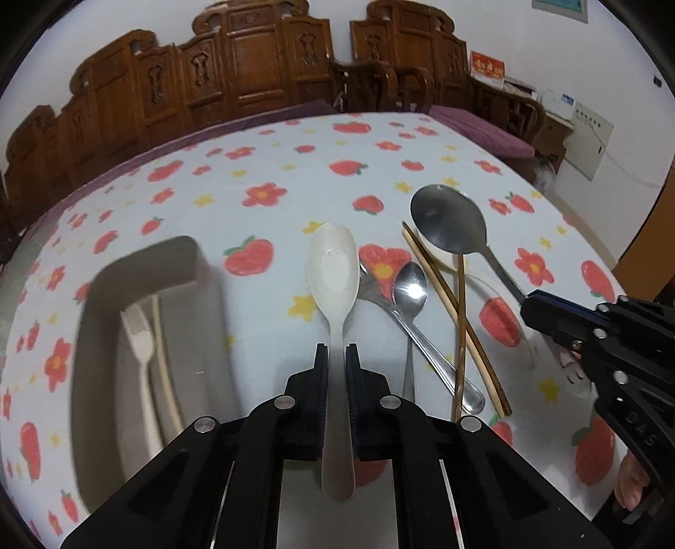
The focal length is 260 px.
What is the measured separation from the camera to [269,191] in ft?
0.999

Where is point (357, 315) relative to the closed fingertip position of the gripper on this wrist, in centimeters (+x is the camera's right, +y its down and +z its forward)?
(1.6, -1.3, 6.8)

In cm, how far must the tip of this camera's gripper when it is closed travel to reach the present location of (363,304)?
8.0

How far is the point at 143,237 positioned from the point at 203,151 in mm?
260

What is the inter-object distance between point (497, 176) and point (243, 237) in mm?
408

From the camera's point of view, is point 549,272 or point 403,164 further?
point 403,164

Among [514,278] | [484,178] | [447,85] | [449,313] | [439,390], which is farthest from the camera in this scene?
[447,85]

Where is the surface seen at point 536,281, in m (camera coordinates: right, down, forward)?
(0.214, -0.006, 0.218)

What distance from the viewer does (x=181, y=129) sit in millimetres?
842

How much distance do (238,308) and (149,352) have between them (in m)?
0.089

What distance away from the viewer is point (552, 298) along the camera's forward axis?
10.1 centimetres

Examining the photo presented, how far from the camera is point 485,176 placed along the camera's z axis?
34.8 centimetres

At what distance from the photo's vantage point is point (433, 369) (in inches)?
6.71

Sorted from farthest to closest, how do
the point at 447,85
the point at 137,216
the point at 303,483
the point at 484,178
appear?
the point at 447,85 > the point at 484,178 > the point at 137,216 > the point at 303,483

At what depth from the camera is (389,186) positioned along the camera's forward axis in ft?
1.018

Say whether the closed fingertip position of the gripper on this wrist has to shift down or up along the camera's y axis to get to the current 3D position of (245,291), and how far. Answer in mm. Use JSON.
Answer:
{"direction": "up", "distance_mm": 31}

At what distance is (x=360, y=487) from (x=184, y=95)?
1.333 m

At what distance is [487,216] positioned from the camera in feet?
0.917

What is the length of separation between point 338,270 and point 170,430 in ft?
0.543

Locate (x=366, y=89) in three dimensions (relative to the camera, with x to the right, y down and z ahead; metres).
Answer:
(0.098, -0.649, 0.667)

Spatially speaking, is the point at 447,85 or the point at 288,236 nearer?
the point at 288,236

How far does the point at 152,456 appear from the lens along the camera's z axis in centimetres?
11.9

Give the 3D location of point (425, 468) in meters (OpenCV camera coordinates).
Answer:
(0.022, 0.045, 0.050)

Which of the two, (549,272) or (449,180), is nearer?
(549,272)

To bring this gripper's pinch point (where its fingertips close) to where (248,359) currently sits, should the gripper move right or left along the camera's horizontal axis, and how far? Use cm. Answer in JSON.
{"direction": "left", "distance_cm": 6.4}

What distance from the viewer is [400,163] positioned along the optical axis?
0.354m

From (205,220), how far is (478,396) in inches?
12.87
